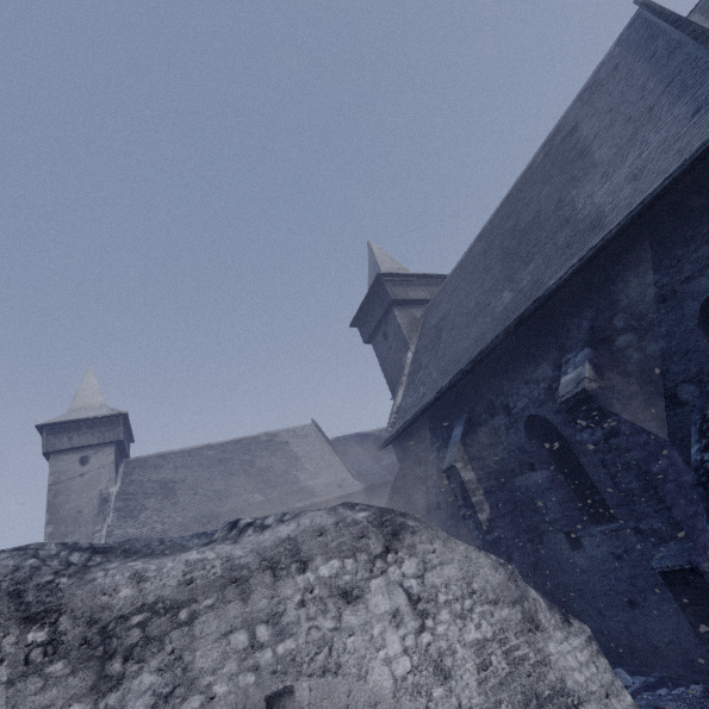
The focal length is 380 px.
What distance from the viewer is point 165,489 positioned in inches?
824

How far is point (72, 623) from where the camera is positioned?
2201 mm

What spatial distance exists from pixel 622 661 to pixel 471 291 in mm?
10265

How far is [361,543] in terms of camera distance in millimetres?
2817

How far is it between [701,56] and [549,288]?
4.61m

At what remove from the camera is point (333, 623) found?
250 cm

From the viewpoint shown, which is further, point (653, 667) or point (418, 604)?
point (653, 667)

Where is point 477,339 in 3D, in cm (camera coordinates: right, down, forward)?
(356, -46, 1118)

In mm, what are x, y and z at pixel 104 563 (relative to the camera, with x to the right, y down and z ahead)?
(-1676, 1393, 2531)

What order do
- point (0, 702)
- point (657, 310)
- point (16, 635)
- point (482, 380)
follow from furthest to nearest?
point (482, 380) > point (657, 310) > point (16, 635) > point (0, 702)

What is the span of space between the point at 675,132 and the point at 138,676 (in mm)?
9920

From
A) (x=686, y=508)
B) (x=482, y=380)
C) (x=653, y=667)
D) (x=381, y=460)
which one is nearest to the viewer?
(x=686, y=508)

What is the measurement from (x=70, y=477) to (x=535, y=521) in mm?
22449

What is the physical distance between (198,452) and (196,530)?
676 cm

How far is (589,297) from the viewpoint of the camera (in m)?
7.90

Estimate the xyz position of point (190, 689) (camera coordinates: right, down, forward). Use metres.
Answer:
(-0.94, 1.90, 2.17)

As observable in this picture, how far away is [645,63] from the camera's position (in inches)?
340

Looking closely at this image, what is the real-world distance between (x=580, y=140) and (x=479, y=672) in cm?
1207

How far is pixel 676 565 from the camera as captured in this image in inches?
225

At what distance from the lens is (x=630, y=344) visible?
7.31 meters

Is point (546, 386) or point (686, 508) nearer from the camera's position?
point (686, 508)

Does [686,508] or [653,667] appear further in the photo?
[653,667]

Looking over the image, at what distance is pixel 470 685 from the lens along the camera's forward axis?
2491mm
